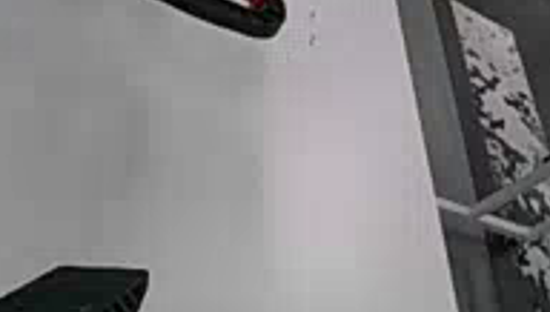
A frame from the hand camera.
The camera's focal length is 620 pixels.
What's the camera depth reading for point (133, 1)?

54.2 centimetres

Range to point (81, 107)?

46.9 centimetres

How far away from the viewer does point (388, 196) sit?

59.4 centimetres

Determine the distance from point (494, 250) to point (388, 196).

138.9 centimetres

